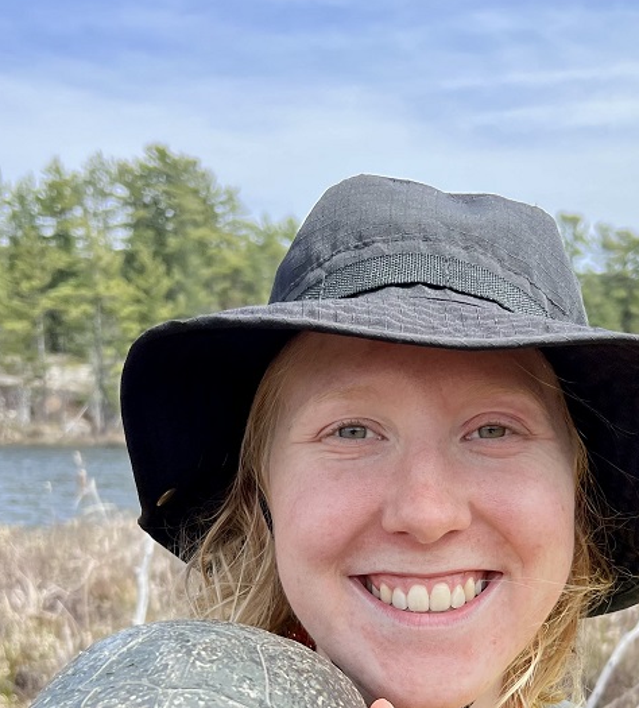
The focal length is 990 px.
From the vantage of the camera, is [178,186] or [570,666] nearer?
[570,666]

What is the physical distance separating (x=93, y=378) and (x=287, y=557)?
52577 mm

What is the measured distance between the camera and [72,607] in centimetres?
738

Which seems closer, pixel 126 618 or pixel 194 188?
pixel 126 618

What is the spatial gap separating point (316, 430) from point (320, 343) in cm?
16

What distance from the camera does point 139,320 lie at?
2069 inches

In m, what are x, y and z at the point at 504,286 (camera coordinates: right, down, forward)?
(0.31, -0.11, 1.67)

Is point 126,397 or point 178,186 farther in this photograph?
point 178,186

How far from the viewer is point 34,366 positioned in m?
52.1

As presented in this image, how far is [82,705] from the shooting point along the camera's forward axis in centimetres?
118

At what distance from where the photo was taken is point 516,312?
1.63 meters

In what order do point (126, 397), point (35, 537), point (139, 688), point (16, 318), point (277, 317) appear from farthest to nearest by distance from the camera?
point (16, 318) → point (35, 537) → point (126, 397) → point (277, 317) → point (139, 688)

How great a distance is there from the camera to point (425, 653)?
149 centimetres

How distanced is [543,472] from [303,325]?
465 mm

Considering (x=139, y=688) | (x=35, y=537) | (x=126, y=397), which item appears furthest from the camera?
(x=35, y=537)

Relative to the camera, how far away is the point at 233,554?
195cm

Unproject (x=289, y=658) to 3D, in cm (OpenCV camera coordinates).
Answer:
(-4, 41, 131)

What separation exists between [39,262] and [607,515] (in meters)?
53.6

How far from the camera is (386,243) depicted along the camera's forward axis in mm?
1717

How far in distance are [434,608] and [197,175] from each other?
57583mm

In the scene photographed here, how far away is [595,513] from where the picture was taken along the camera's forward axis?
195 centimetres

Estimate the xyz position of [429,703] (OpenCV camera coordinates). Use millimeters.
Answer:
(171, 544, 1481)

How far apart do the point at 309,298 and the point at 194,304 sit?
52994 mm
